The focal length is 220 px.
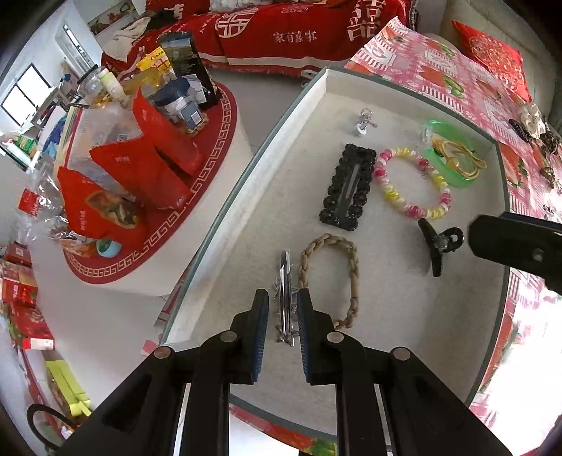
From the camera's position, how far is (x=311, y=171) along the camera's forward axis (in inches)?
6.50

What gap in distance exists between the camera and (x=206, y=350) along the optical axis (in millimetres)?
69

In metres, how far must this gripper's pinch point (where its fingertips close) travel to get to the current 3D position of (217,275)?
0.050

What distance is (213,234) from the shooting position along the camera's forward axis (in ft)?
0.414

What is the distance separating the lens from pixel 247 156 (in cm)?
56.8

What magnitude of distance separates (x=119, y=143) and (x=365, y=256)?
0.359m

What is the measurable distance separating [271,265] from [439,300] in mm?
126

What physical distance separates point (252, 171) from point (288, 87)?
1129mm

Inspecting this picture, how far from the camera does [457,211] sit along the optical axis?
0.460ft

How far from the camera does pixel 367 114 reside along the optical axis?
177mm

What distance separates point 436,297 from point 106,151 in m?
0.459

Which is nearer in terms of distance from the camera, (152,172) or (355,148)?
(355,148)

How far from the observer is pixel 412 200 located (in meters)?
0.147

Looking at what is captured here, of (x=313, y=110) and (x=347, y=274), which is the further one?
(x=313, y=110)

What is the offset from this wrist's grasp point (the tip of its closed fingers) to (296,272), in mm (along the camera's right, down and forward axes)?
(9, -13, 12)

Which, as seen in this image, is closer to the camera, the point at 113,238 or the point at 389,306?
the point at 389,306

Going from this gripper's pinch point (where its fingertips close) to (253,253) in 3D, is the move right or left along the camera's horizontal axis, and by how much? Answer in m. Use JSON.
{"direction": "left", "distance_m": 0.021}

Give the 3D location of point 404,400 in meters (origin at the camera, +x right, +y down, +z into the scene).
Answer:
(0.037, 0.049, 0.044)

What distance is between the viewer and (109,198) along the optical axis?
1.056ft

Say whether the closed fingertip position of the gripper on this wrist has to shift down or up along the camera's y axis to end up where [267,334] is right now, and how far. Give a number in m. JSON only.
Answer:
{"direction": "down", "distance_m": 0.027}

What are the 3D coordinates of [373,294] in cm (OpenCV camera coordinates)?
(6.0, 3.6, 13.2)

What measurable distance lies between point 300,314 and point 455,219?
150 mm

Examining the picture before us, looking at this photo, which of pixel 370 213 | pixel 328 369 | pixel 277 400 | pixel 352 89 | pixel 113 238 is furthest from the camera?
pixel 113 238

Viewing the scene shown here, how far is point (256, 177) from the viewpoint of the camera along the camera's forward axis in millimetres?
147

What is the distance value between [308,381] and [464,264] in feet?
0.497

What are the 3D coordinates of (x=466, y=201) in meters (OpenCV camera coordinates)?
(0.165, -0.034, 0.141)

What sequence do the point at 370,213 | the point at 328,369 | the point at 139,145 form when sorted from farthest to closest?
the point at 139,145 → the point at 370,213 → the point at 328,369
